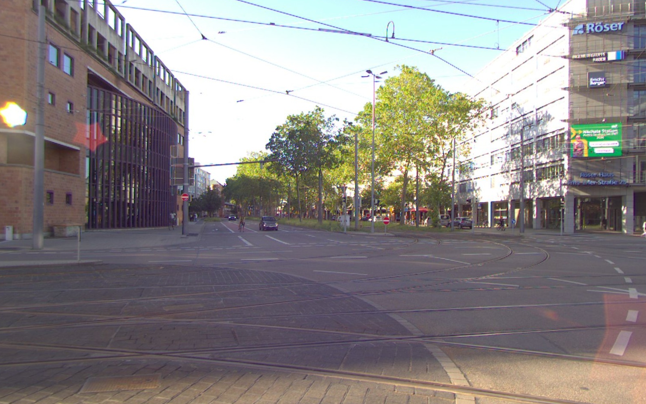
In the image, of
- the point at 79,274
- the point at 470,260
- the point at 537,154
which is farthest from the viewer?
the point at 537,154

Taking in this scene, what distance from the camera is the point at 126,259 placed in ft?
41.7

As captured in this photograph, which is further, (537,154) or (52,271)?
(537,154)

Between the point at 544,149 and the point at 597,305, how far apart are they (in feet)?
160

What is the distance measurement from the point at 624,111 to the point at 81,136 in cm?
5222

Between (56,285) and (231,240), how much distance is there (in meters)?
16.9

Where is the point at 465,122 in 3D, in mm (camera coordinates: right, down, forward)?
(14741, -7970, 45338)

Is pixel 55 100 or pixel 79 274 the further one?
pixel 55 100

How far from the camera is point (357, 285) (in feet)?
29.3

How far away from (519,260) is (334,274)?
7.67 metres

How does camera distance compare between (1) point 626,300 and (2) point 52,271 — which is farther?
(2) point 52,271

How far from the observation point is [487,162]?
65.3 m

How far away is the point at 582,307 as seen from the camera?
7.21 m

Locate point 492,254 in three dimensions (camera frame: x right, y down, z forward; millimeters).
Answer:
(6510, 1964, 16704)

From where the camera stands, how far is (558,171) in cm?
4849

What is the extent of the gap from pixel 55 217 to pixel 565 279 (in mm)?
30713

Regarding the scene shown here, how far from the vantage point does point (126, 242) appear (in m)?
22.4

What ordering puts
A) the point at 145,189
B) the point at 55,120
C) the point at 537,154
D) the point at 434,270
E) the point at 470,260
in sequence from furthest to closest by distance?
the point at 537,154 → the point at 145,189 → the point at 55,120 → the point at 470,260 → the point at 434,270

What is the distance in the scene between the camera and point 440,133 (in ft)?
168

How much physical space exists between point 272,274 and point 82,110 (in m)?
29.8

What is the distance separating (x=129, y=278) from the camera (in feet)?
30.2

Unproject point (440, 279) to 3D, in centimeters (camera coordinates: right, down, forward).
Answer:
(274, 177, 1011)

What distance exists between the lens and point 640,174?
44.6 m
